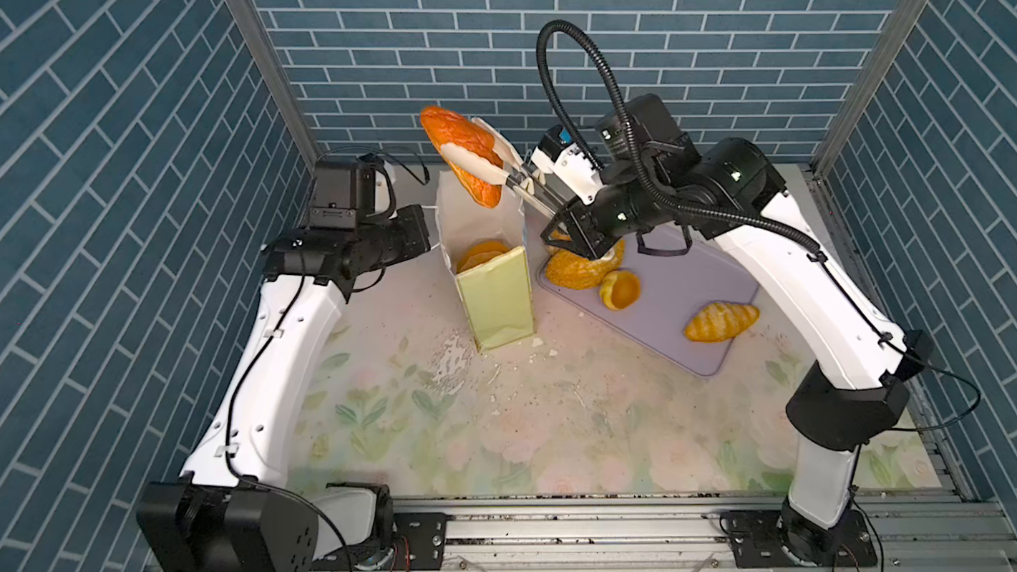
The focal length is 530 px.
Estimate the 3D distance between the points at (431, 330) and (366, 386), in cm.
14.5
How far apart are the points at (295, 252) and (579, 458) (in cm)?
55.8
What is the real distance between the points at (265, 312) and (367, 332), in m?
0.521
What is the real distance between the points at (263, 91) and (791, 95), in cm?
110.6
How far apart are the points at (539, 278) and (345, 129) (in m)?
0.582
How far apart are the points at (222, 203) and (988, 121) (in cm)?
124.9
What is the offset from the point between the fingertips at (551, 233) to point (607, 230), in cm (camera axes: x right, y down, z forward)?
6.2, -0.7, -9.5
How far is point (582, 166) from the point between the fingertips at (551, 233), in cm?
12.4
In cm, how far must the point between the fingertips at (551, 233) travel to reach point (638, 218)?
15.7
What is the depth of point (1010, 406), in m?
0.759
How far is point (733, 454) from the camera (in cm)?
83.4
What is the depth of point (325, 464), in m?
0.826
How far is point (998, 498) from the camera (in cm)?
78.8
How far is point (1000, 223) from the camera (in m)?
0.779
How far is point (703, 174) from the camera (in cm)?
44.8
